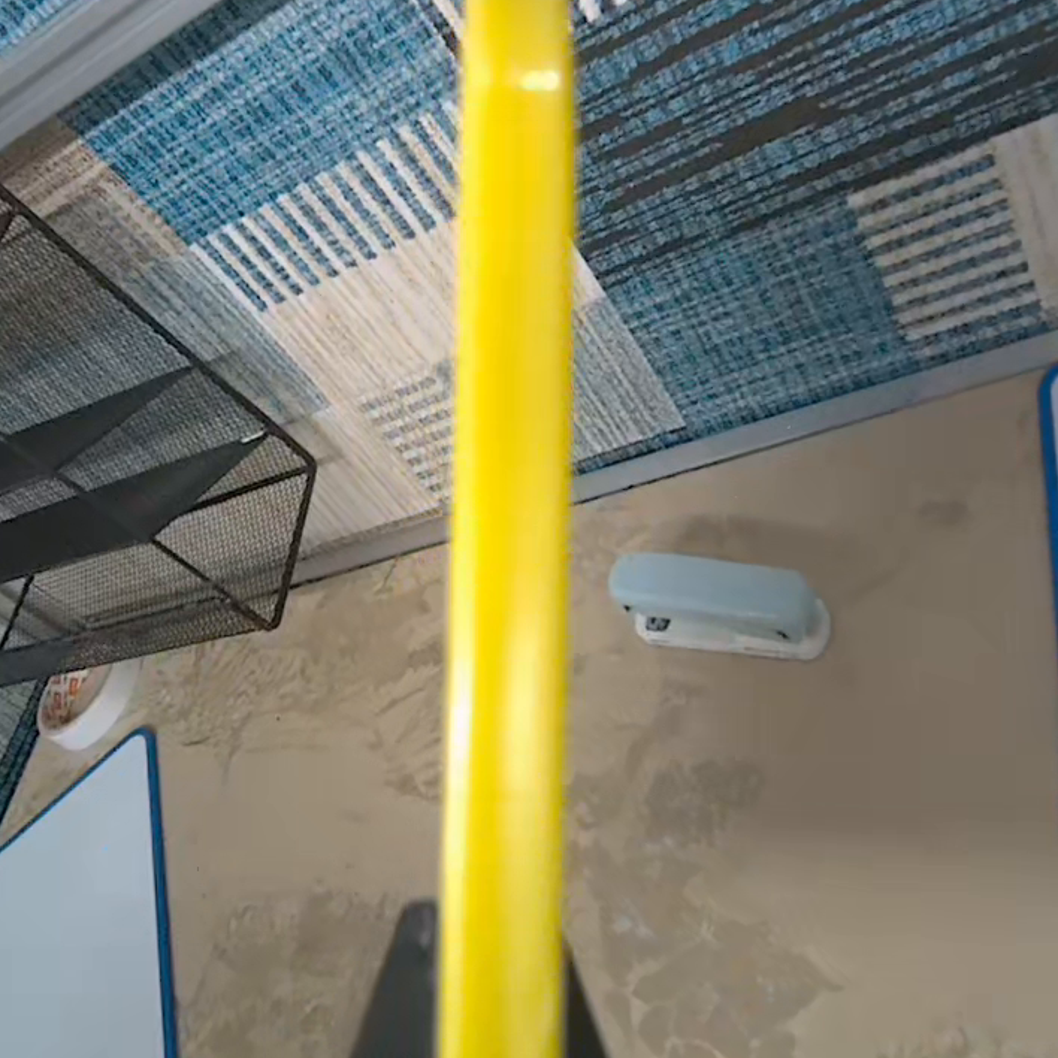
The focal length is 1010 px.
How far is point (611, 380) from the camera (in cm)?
64.1
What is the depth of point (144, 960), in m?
0.635
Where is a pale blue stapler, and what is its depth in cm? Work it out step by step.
Position in the image: (716, 605)
Opposite edges: (610, 594), (828, 617)
Size in the image = √((828 − 610)² + (617 − 594)²) = 219 px
Physical size ≈ 10.7 cm
Distance = focal length × physical size ÷ size in the image = 1010 × 10.7 ÷ 219 = 49.3 cm
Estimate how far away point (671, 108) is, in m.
0.510
